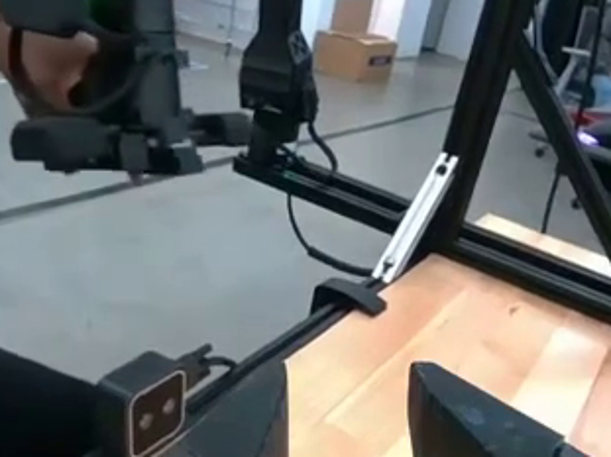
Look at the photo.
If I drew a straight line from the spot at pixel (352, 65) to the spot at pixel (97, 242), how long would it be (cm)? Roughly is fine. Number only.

376

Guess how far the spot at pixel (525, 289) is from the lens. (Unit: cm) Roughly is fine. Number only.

65

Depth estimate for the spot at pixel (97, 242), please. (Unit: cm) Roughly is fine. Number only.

234

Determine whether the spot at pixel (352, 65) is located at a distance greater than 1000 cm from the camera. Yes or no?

no

